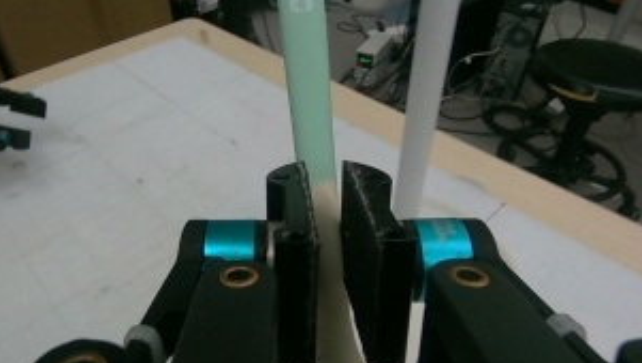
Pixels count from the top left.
Question: What's the distance to the spot at pixel (547, 206) from the camera position?
Answer: Roughly 49.6 centimeters from the viewpoint.

Question: How much is the distance from the spot at pixel (474, 122) to the mint-handled utensil at (301, 58)?
Answer: 177.8 centimeters or so.

Question: the mint-handled utensil at (301, 58) or the spot at pixel (502, 48) nearer to camera
Answer: Looks like the mint-handled utensil at (301, 58).

Question: What distance separates the spot at pixel (391, 103) from the camera?
Answer: It's roughly 181.3 centimeters from the lens.

Question: If I'm looking through this camera, how far away is the spot at pixel (474, 122)?
Answer: That's 179.2 centimeters.

Question: At what distance from the camera does the spot at pixel (122, 112) appear?
Answer: About 60.1 centimeters.

Question: Does the spot at pixel (355, 148) lie beyond 84 centimeters of the camera?
Answer: no

